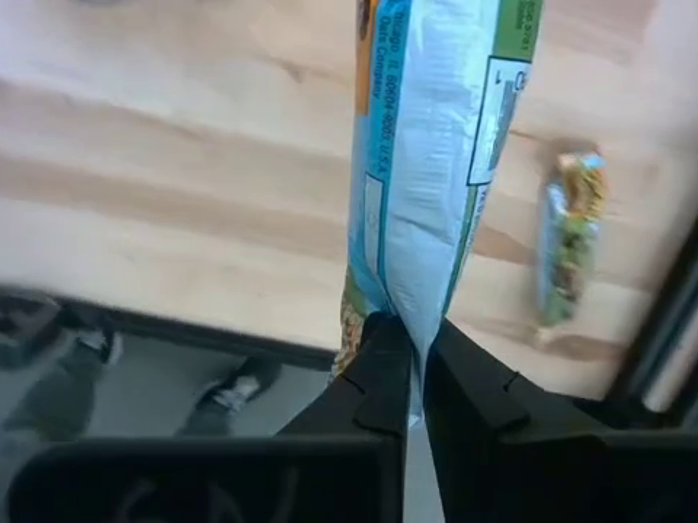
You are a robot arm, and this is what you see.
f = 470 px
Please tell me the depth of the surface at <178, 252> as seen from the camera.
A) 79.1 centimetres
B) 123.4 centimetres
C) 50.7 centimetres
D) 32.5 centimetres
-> D
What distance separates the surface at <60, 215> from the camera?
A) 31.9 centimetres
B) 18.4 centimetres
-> A
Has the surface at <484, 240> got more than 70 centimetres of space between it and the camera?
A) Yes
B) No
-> B
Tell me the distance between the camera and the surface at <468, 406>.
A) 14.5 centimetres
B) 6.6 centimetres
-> B
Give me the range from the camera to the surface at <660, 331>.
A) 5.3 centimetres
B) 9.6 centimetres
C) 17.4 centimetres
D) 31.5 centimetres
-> D
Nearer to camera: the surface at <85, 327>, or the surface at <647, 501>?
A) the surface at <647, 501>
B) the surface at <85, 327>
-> A
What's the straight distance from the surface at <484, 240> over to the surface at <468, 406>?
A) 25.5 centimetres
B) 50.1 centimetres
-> A
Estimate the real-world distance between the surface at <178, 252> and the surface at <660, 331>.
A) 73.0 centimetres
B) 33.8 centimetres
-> B
